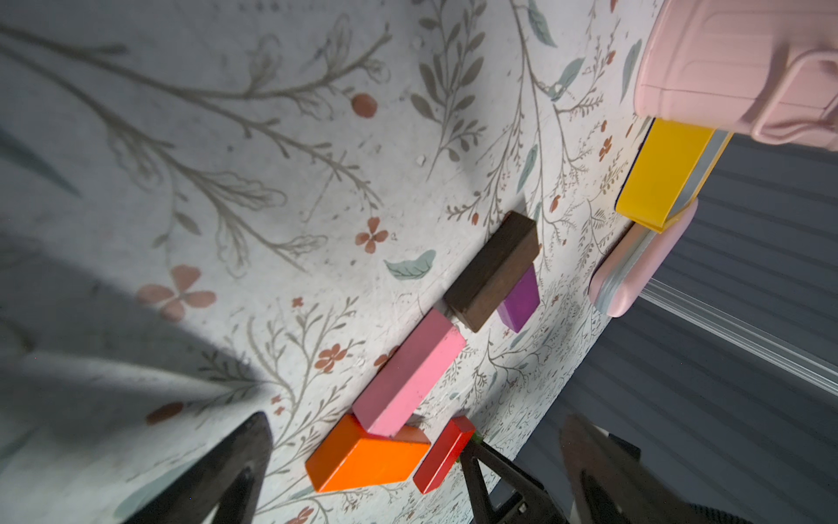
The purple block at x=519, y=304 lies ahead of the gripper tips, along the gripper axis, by 97 mm.
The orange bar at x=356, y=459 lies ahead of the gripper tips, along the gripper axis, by 21 mm.
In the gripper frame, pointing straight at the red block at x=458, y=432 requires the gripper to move down.
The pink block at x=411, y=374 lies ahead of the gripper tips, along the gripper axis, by 38 mm.
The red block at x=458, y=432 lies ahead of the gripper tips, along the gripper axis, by 96 mm.
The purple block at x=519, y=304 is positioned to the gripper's right.
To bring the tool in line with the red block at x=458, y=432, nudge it right.
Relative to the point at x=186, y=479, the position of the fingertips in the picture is higher.
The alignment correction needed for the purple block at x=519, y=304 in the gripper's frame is 66 mm right and 21 mm down.
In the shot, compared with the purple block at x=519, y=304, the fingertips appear lower.
